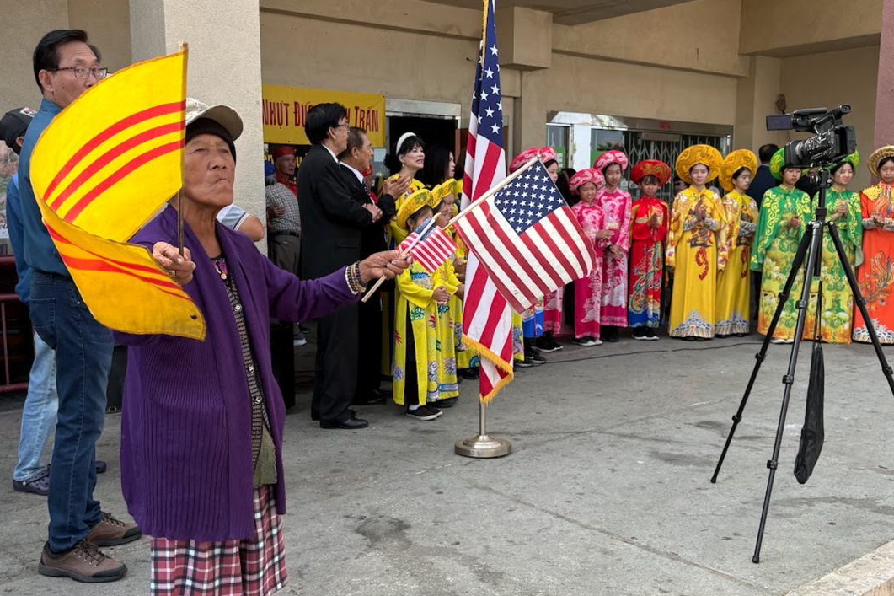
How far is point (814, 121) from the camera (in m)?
3.98
